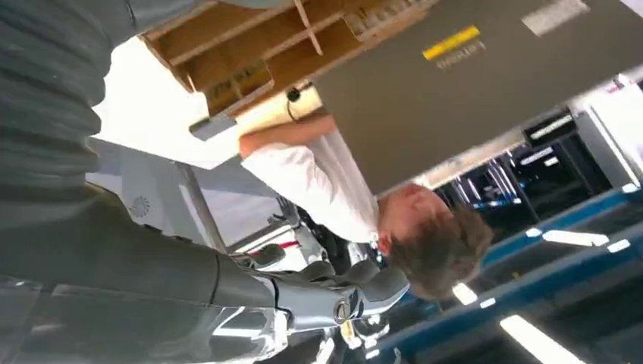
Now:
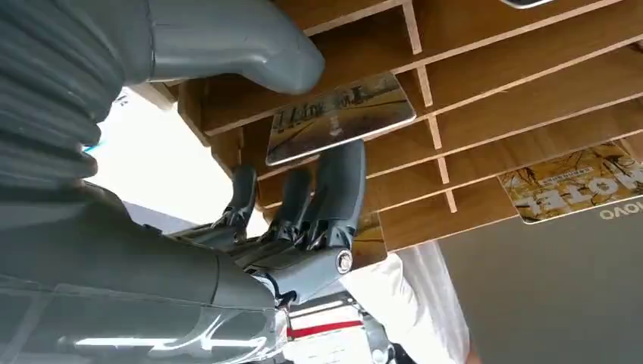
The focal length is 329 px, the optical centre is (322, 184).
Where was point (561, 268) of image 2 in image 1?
[415, 108]
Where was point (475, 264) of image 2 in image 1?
[357, 119]
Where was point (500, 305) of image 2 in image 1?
[376, 143]
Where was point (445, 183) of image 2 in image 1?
[306, 25]
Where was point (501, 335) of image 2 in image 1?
[379, 163]
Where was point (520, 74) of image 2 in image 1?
out of view
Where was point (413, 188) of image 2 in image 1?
[285, 34]
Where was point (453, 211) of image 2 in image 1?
[319, 52]
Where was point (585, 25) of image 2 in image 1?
out of view
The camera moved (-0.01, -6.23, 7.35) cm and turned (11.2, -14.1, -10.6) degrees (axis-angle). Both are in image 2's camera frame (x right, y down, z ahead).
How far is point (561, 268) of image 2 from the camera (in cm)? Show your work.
Match in image 1: (415, 108)
Lens distortion: small
Corrected for the turn = (415, 108) rotated by (-11.2, 14.1, 10.6) degrees = (516, 197)
Parallax in y = 197 - 268 = -71 px
Pixels from centre = 197 - 184 = 13 px
Depth = (focal length × move down - pixels from centre × move ahead) / parallax = (329 × (-6.23) - 13 × 7.35) / (-71) = (-2049.67 - 95.55) / (-71) = -2145.22 / (-71) = 30.2 cm
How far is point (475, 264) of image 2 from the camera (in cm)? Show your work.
Match in image 1: (357, 119)
Lens distortion: small
Corrected for the turn = (357, 119) rotated by (-11.2, 14.1, 10.6) degrees = (447, 198)
Parallax in y = 198 - 264 = -66 px
Pixels from centre = 198 - 184 = 14 px
Depth = (focal length × move down - pixels from centre × move ahead) / parallax = (329 × (-6.23) - 14 × 7.35) / (-66) = (-2049.67 - 102.9) / (-66) = -2152.57 / (-66) = 32.6 cm
